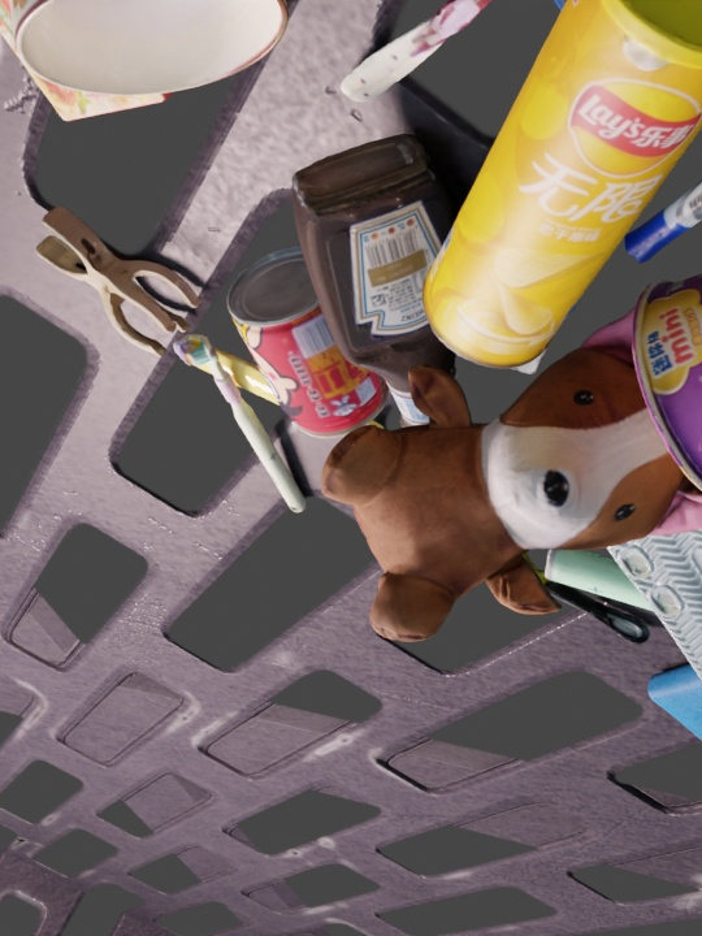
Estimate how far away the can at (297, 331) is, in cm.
67.6
